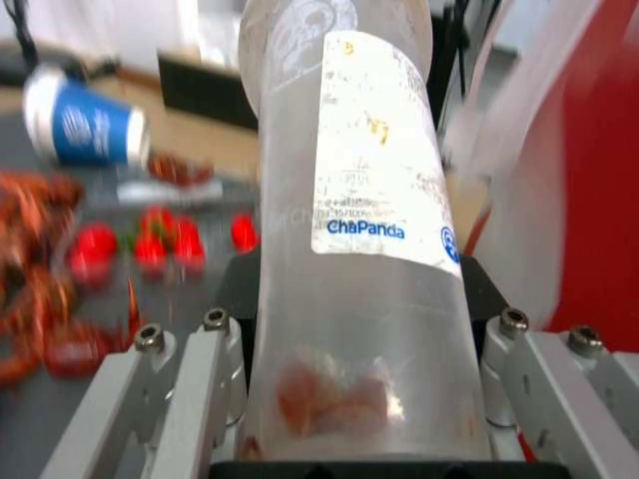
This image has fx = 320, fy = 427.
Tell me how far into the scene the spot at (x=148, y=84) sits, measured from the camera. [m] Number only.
0.705

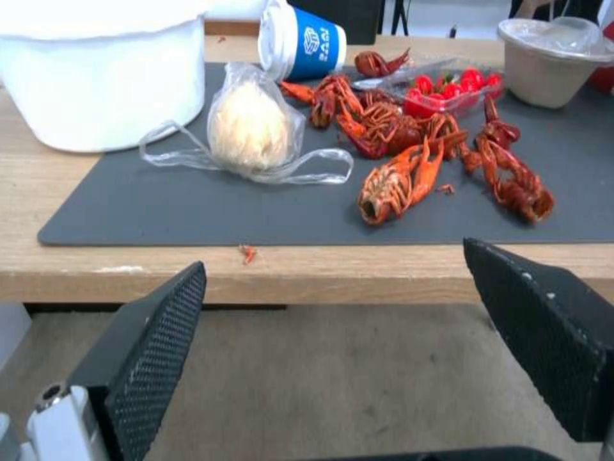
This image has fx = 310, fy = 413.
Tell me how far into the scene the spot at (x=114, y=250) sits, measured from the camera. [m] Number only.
0.231

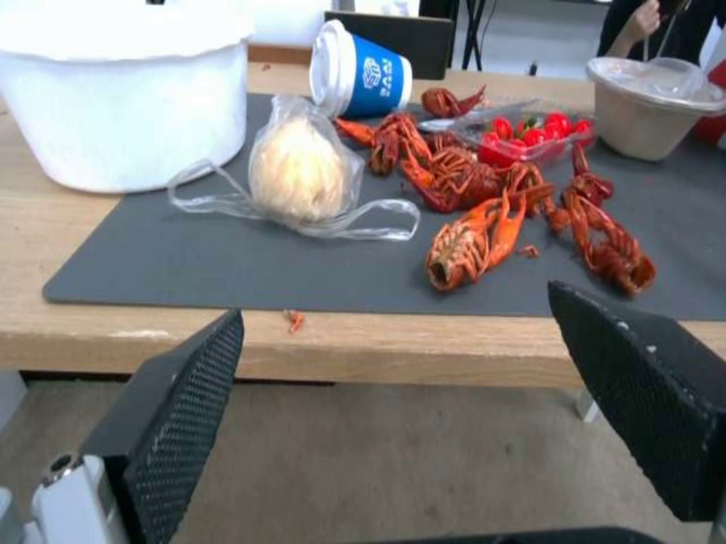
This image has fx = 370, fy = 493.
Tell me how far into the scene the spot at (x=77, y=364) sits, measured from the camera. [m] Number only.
0.221

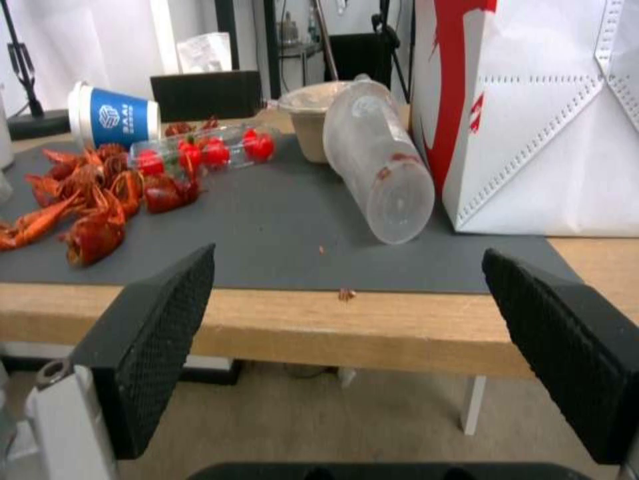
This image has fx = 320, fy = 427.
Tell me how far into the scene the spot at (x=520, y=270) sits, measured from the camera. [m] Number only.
0.101

